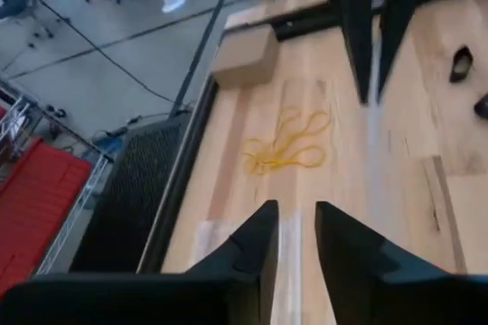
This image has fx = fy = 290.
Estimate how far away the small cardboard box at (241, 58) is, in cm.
54.9
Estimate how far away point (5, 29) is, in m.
3.823
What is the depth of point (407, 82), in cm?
42.5
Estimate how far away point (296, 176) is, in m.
0.402
